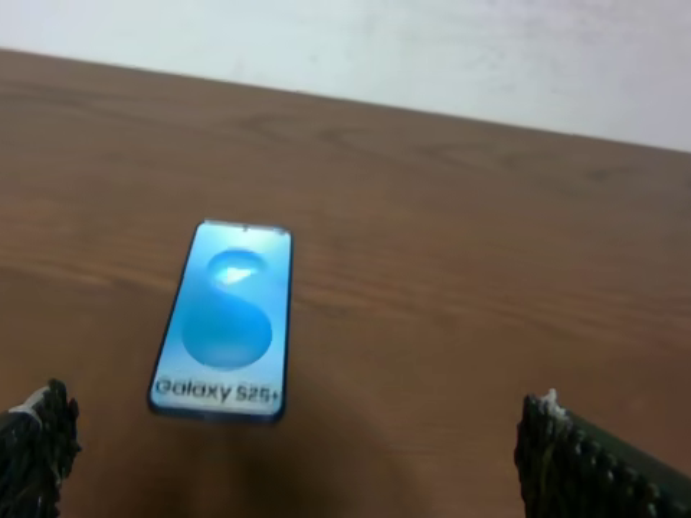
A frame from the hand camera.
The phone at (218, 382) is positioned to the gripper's left.
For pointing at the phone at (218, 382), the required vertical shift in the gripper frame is down.
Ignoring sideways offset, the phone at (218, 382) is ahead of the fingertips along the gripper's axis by 5.3 inches.
